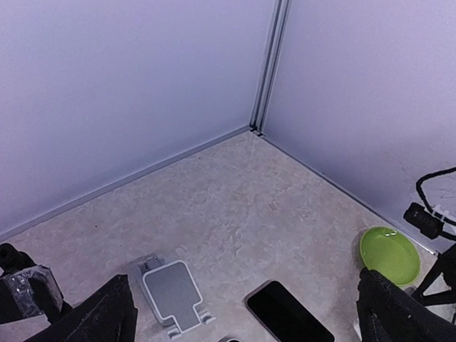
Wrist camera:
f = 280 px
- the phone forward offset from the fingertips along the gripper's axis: 0.16 meters
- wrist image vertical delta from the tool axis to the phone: Down by 0.31 meters
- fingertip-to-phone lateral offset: Right by 0.07 meters
